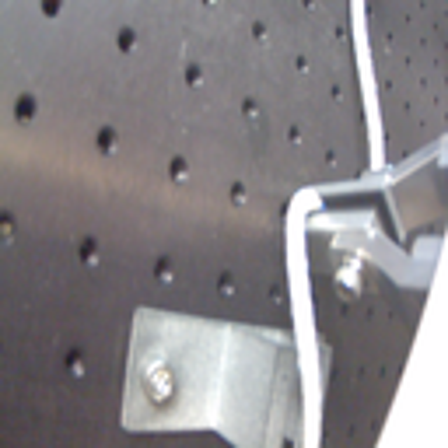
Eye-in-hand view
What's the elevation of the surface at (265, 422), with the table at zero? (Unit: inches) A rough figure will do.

1

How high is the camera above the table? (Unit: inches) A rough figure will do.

4

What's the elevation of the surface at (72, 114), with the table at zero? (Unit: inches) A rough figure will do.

0

